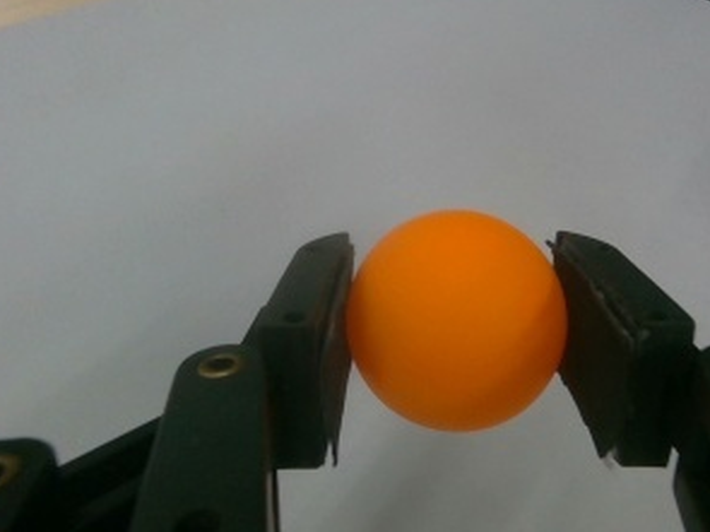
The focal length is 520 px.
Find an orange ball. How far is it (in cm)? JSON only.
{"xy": [456, 323], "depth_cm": 7.4}
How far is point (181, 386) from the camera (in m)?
0.065
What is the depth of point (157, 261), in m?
0.187
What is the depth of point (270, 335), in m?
0.071
